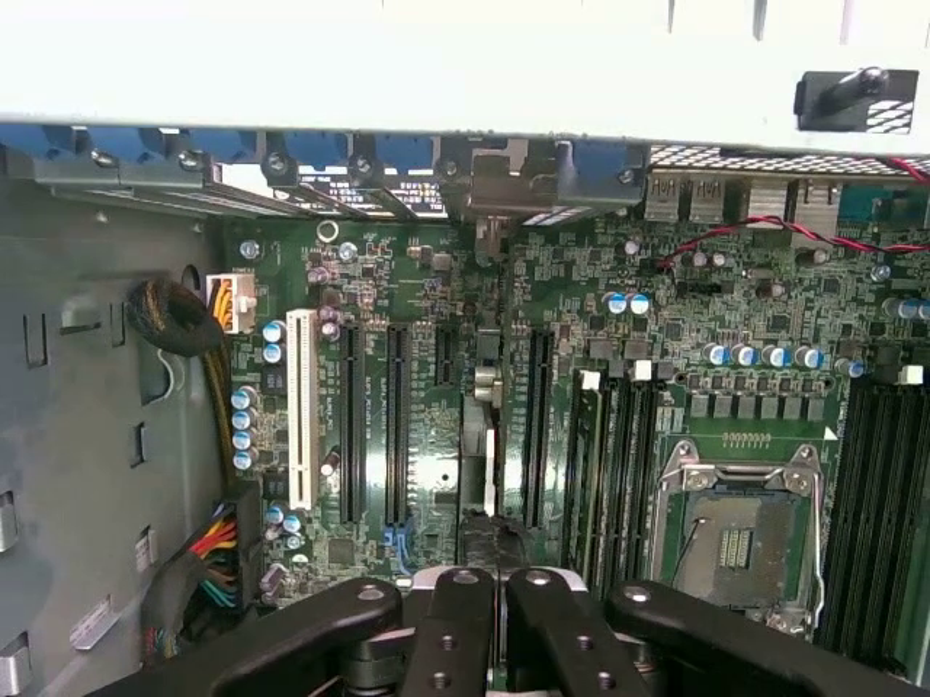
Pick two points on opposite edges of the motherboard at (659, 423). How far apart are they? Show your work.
Actual size ≈ 29.7 cm
Opposite edges: (232, 395), (906, 440)
Apparent size = √((906 - 232)² + (440 - 395)²) = 676 px
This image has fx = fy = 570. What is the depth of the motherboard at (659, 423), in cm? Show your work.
Depth = focal length × actual size / apparent size = 570 × 29.7 / 676 = 25.0 cm
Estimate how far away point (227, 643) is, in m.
0.084
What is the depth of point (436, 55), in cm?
9.0
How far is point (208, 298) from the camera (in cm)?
22.1
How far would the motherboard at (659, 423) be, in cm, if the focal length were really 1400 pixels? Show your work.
Depth = focal length × actual size / apparent size = 1400 × 29.7 / 676 = 61.5 cm
